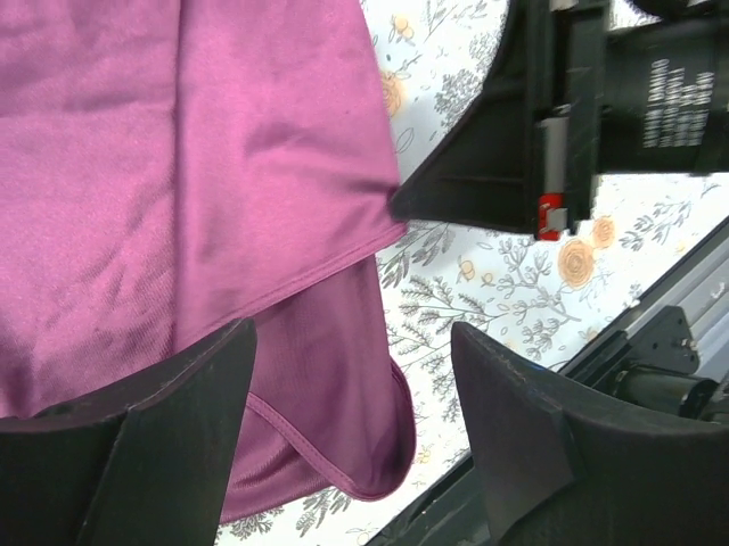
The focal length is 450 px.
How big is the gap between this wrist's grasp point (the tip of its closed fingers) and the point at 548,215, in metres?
0.095

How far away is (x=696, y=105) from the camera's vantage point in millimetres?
151

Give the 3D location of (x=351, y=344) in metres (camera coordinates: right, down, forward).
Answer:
(-0.002, 0.038, 0.256)

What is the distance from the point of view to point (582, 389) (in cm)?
8.9

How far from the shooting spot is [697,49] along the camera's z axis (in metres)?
0.149

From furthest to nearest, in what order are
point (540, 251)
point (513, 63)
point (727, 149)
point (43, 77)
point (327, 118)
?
point (540, 251) → point (327, 118) → point (43, 77) → point (513, 63) → point (727, 149)

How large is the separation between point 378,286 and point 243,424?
111mm

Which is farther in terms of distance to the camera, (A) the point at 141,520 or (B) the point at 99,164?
(B) the point at 99,164

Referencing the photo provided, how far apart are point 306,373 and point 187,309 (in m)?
0.073

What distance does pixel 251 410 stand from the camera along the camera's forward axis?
243 millimetres

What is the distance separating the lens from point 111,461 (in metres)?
0.064

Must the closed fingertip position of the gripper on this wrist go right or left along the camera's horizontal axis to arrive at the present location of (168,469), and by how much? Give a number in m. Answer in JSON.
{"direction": "left", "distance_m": 0.034}

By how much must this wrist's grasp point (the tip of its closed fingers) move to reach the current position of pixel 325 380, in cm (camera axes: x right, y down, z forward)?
(-1.6, 4.0, 10.2)

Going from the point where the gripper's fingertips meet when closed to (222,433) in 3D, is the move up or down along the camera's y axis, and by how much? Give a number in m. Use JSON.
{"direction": "down", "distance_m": 0.024}

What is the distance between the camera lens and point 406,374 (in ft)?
0.959

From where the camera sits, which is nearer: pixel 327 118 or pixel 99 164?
pixel 99 164

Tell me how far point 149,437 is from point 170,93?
20.7 centimetres

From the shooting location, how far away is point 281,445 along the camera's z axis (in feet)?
0.805

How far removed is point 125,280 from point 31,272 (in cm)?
4.1

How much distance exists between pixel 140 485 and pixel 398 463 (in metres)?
0.217

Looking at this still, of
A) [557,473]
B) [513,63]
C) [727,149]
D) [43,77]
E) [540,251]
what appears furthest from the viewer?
[540,251]

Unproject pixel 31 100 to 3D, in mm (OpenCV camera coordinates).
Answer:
(-152, -83, 207)

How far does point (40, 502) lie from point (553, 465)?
7.5 cm

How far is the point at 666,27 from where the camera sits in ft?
0.518

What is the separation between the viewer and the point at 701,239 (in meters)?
0.420

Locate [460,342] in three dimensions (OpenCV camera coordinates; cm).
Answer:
(3.3, 2.1, 14.0)

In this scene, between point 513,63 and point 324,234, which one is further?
point 324,234
